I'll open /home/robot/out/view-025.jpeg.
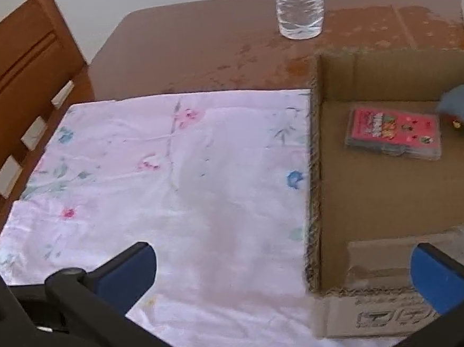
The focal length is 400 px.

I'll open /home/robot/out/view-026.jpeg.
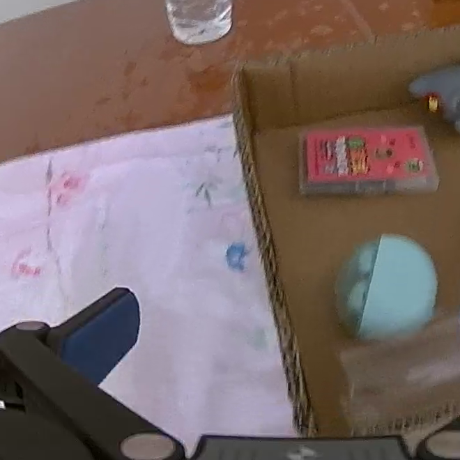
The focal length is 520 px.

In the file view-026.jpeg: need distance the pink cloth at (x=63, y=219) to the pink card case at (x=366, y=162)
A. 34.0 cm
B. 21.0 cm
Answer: B. 21.0 cm
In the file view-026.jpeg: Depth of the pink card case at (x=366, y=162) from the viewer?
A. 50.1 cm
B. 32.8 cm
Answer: B. 32.8 cm
